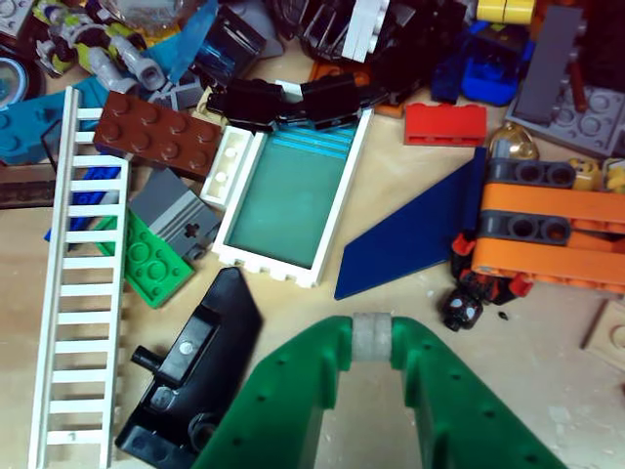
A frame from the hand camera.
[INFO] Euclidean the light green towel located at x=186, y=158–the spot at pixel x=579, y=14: Light green towel not visible
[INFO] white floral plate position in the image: No white floral plate in this image
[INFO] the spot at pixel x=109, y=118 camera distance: 9.1 cm
